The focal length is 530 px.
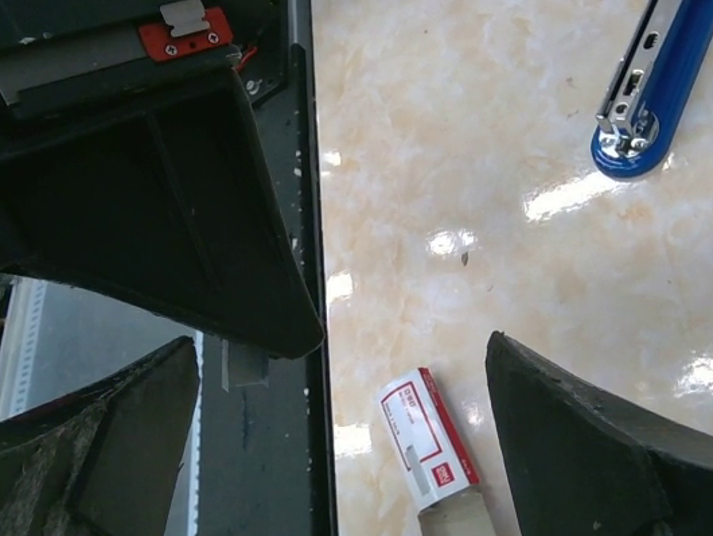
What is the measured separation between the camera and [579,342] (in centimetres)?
26.6

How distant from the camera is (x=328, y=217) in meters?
0.41

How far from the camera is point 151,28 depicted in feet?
0.36

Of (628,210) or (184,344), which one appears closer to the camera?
(184,344)

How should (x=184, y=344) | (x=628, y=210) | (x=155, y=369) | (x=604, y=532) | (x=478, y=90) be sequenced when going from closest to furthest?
(x=604, y=532)
(x=155, y=369)
(x=184, y=344)
(x=628, y=210)
(x=478, y=90)

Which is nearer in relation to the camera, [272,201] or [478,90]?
[272,201]

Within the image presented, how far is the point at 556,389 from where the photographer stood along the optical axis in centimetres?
10.4

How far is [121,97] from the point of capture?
0.11 meters

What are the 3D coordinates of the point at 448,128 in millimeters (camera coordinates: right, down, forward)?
(63, -94, 359)

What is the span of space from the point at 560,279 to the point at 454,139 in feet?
0.41

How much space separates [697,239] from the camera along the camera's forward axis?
0.25 m

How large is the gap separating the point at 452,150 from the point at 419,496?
0.21m

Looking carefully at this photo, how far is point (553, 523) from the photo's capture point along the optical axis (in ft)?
0.33

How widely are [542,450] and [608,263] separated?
0.19m

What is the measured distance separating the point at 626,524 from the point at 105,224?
0.388ft

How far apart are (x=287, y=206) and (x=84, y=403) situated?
13.93 inches

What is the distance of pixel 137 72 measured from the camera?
0.352 feet

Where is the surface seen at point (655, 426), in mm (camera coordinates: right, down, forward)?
(50, 26, 87)

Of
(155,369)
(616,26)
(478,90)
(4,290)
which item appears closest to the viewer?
(155,369)

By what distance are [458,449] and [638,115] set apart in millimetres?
191

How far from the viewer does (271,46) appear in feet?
1.68

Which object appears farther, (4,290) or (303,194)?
(4,290)

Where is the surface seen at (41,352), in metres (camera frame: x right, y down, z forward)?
(-0.404, 0.108, 0.667)
